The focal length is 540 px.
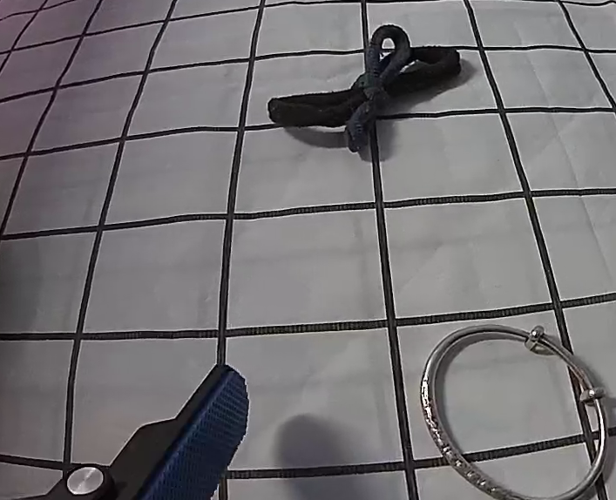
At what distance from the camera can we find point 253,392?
0.14 metres

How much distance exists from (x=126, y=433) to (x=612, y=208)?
163 millimetres

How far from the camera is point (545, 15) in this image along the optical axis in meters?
0.21

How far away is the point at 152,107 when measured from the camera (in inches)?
7.95

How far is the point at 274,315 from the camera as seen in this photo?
149 millimetres

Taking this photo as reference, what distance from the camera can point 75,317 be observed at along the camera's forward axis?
0.514 ft

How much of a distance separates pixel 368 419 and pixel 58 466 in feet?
0.29

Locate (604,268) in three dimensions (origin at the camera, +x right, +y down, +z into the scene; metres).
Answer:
(0.088, 0.006, 0.143)

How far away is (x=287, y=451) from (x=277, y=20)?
0.18 meters

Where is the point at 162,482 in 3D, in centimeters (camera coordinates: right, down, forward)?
(-2.6, 3.8, 8.1)

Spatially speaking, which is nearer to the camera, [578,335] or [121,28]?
[578,335]

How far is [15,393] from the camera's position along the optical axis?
14.5 cm

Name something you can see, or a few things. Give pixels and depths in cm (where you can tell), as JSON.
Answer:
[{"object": "black knotted hair tie", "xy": [370, 92]}, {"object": "checked sheet", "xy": [357, 210], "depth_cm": 16.5}, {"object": "silver bangle", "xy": [518, 419]}]

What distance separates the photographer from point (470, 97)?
186 millimetres

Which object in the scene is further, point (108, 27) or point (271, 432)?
point (108, 27)

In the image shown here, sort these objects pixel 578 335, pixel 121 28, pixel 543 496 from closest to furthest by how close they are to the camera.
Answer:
1. pixel 543 496
2. pixel 578 335
3. pixel 121 28

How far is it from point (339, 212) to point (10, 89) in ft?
0.60

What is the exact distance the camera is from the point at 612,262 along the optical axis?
0.14 metres
